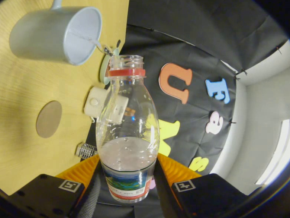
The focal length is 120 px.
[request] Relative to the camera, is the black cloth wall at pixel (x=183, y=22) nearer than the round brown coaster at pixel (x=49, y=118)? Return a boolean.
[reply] False
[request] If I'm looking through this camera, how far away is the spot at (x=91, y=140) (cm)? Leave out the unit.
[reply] 72.1
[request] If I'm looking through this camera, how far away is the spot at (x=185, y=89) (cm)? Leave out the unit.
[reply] 98.1
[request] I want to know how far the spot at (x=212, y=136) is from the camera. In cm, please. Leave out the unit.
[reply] 112.5
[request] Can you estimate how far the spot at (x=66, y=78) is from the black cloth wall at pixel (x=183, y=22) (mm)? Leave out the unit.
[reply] 1049
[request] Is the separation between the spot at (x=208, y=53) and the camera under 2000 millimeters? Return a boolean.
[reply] True
